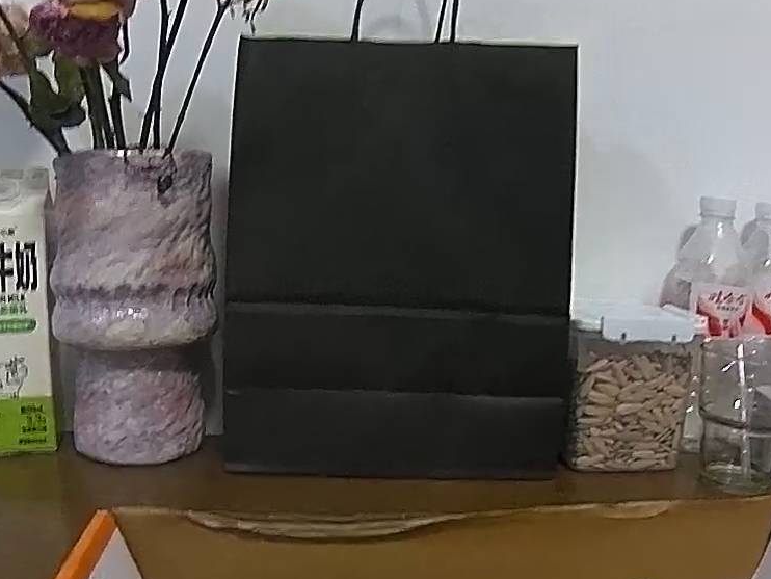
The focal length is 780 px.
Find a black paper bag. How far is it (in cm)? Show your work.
Location: (399, 256)
Endpoints: (225, 255), (573, 262)
Span in pixels = √((573 - 225)² + (262 - 255)²) = 348 px
Actual span ≈ 25.5 cm
Depth = focal length × actual span / span in pixels = 780 × 25.5 / 348 = 57.2 cm
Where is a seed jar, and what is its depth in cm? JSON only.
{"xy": [628, 396], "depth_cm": 58.6}
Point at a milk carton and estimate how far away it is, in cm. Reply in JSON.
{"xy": [9, 318], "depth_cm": 57.5}
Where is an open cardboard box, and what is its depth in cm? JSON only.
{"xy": [451, 557], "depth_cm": 34.3}
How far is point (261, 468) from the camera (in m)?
0.585
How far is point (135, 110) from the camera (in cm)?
55.5
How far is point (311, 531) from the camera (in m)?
0.334
